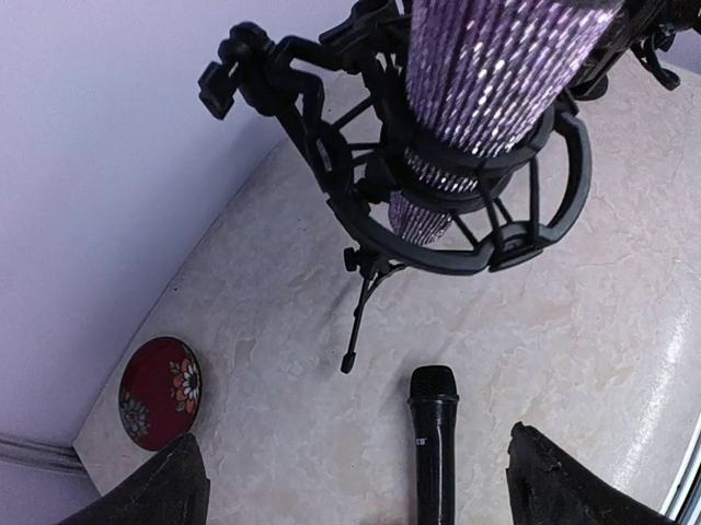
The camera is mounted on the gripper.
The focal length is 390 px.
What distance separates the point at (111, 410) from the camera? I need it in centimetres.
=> 48.5 centimetres
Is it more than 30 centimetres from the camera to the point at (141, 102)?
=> Yep
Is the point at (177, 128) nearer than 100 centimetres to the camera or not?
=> Yep
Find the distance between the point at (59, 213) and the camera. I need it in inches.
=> 14.8 inches
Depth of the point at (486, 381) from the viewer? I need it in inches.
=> 14.4 inches
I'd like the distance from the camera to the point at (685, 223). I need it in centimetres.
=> 35.8 centimetres
